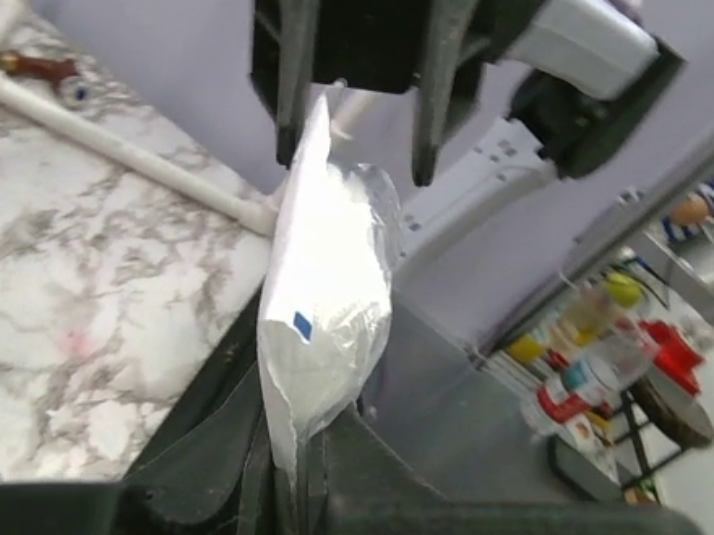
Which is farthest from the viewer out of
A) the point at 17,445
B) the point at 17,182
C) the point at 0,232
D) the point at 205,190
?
the point at 205,190

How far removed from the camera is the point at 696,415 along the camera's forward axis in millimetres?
1738

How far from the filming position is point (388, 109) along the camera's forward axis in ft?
2.78

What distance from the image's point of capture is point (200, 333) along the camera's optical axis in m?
0.63

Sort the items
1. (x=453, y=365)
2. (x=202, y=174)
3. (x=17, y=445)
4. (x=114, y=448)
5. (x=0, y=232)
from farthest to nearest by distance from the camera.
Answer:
(x=453, y=365), (x=202, y=174), (x=0, y=232), (x=114, y=448), (x=17, y=445)

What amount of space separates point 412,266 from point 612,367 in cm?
42.9

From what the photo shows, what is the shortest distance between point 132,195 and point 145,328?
196 mm

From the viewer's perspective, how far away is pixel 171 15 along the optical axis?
84.3 cm

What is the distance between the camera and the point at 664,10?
0.73 m

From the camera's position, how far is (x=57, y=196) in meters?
0.63

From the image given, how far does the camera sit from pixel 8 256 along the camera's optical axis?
0.54m

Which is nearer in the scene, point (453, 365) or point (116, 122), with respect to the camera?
point (116, 122)

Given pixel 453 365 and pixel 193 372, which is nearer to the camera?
pixel 193 372

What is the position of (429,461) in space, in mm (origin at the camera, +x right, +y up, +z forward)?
(82, -221, 719)

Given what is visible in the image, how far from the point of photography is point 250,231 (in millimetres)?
812

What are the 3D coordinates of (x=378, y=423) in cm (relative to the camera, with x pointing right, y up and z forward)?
(2.4, -17.6, 70.8)

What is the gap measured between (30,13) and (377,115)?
1.590 feet

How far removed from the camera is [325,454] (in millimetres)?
88

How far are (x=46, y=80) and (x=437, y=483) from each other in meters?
0.65

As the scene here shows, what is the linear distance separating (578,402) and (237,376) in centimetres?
49.8

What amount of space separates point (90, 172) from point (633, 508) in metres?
0.74

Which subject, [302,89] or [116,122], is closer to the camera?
[302,89]

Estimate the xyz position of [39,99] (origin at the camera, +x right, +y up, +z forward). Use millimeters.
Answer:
(-344, 182, 678)
